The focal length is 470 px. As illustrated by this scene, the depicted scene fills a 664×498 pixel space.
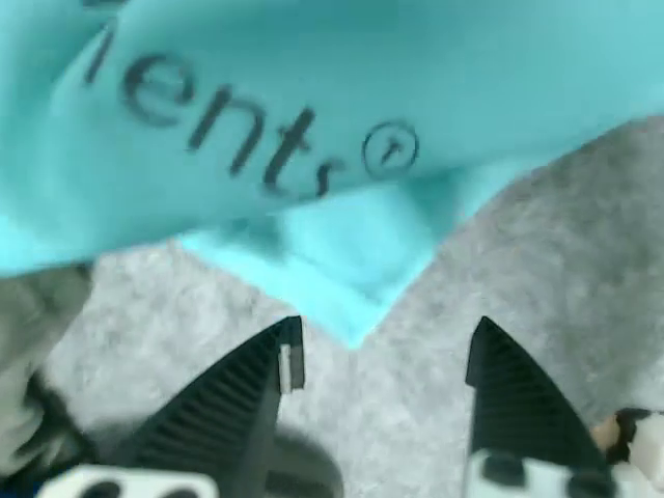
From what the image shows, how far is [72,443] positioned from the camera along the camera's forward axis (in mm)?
171

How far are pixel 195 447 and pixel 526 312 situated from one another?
130 mm

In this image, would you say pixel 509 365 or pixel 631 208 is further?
pixel 631 208

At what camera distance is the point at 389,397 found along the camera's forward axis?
190mm

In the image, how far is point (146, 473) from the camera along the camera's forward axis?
7.6 centimetres

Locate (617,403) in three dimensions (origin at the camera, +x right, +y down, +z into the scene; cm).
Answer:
(13.3, 7.1, 21.3)

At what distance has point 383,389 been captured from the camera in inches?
7.32

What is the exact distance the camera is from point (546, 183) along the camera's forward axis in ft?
0.448

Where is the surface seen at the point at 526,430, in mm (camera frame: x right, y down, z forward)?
(37, 33, 85)

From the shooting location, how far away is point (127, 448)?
0.268ft

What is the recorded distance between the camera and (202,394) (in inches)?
3.80

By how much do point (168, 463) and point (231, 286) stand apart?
0.069m

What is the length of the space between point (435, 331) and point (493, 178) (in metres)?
0.062

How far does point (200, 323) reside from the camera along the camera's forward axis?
15.1 cm

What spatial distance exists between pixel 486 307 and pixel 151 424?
0.118 m

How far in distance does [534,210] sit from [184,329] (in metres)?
0.115

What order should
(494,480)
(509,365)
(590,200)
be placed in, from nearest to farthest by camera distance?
(494,480), (509,365), (590,200)

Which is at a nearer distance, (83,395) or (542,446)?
(542,446)

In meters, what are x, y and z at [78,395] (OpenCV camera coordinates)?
(-0.081, 0.050, 0.157)

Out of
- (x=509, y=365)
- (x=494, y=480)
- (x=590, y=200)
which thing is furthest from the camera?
(x=590, y=200)

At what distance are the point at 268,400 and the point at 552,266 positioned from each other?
0.353 feet

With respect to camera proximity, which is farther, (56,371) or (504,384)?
(56,371)

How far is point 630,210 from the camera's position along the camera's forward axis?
15.0cm
